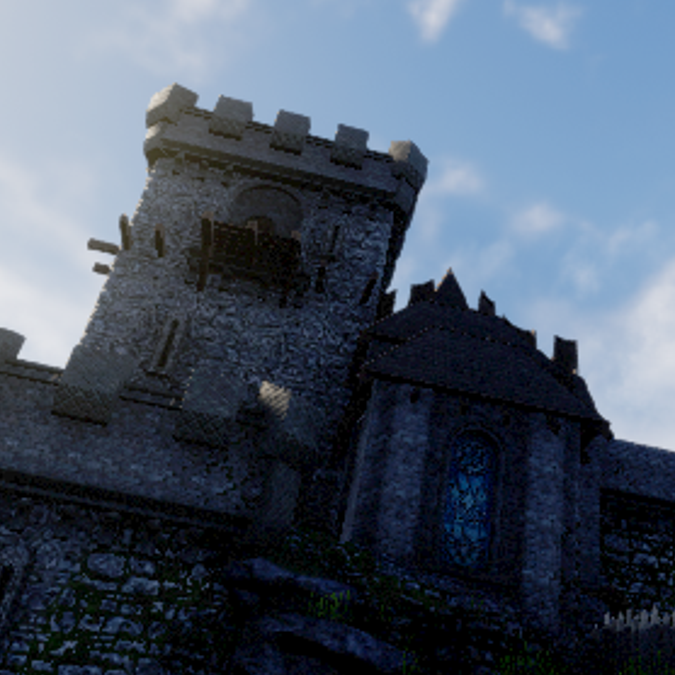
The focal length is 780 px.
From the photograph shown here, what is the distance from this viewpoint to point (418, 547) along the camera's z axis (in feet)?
64.0

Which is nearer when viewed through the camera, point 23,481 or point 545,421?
point 23,481

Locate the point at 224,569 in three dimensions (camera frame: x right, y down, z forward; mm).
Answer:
(-2577, 5458, 18780)

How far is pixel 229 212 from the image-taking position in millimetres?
30899

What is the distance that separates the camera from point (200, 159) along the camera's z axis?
104ft

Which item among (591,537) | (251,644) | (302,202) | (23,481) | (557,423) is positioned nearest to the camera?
(251,644)

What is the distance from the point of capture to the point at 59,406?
1963 centimetres

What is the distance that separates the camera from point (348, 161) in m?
32.2

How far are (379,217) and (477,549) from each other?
15.9 m

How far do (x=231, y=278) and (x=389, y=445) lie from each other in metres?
11.6

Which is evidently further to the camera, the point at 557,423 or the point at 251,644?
the point at 557,423

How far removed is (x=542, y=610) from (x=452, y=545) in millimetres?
2698

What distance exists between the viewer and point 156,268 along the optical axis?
29367 mm

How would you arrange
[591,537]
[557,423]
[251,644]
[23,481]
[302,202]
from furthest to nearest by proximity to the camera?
1. [302,202]
2. [591,537]
3. [557,423]
4. [23,481]
5. [251,644]

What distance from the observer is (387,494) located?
1988 cm

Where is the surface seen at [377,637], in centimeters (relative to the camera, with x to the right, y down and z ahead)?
(94, 649, 1699)

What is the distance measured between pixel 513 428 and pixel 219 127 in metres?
18.2

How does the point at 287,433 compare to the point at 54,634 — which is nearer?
the point at 54,634

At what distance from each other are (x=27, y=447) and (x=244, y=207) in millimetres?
14896

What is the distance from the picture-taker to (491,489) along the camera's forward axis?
68.5 ft

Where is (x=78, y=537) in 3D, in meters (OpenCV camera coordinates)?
(-5.96, 4.66, 18.87)

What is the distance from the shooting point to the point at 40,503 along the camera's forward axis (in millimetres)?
19152

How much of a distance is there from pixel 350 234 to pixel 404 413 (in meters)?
12.0
